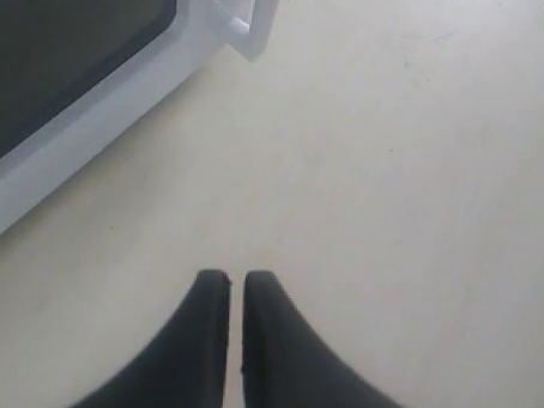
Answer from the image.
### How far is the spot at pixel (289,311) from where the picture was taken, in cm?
9.7 cm

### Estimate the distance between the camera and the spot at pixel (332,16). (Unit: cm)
48.1 cm

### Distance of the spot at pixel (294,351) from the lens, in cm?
8.6 cm

